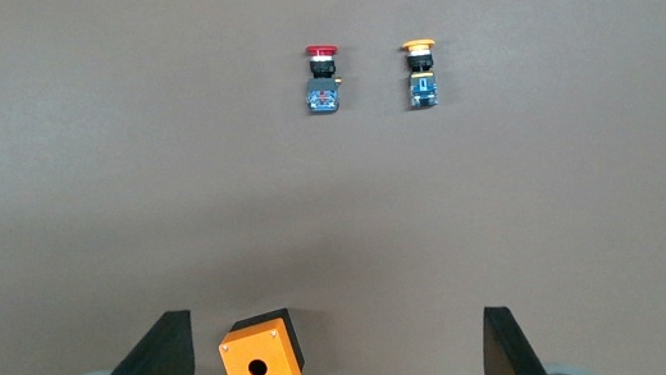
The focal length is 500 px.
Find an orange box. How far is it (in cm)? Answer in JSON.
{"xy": [260, 353], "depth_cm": 56.4}
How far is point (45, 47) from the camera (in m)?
0.614
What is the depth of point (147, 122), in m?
0.616
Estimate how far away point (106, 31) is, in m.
0.610
